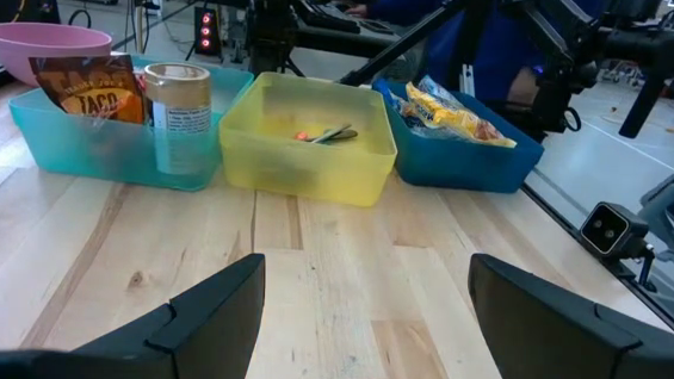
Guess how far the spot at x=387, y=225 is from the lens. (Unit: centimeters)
Approximately 39.9 centimeters.
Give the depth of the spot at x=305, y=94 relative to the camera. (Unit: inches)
24.3 inches from the camera.
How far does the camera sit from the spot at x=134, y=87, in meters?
Its depth is about 0.382 meters.
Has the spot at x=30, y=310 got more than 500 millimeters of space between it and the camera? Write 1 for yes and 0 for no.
0
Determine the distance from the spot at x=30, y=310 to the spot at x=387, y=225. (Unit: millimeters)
Looks like 296 millimeters.
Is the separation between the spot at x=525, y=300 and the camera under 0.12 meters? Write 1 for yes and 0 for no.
1
